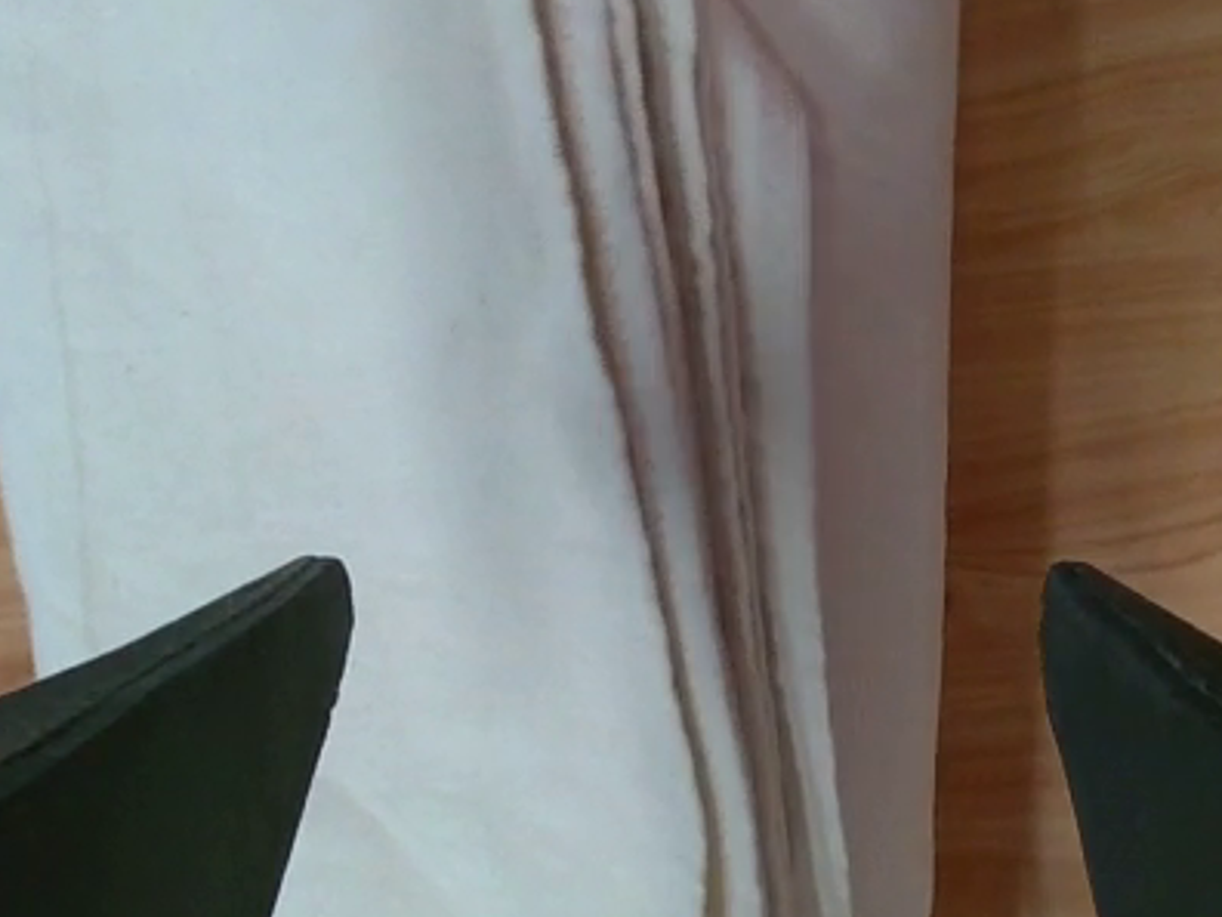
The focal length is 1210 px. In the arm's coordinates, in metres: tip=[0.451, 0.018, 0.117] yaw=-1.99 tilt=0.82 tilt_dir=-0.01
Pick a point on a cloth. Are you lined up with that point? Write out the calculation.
Cloth: at (445, 87)
Where the gripper would land, going straight down: (774, 548)
Gap right in the picture ≈ -0.045 m
Gap up in the picture ≈ 0.066 m
Picture right, in the arm's axes = (cos(yaw), sin(yaw)) = (cos(-1.99), sin(-1.99)) = (-0.407, -0.913)
Picture up, in the arm's axes = (-sin(yaw), cos(yaw)) = (0.913, -0.407)
Move = gap right * picture right + gap up * picture up = -0.045 * (-0.407, -0.913) + 0.066 * (0.913, -0.407) = (0.079, 0.014) m
New position = tip + move = (0.451, 0.018) + (0.079, 0.014) = (0.530, 0.032) m
Distance to move = sqrt(0.079^2 + 0.014^2) = 0.080 m
Lined up (within 0.02 m)? 0.080 >= 0.02, so no
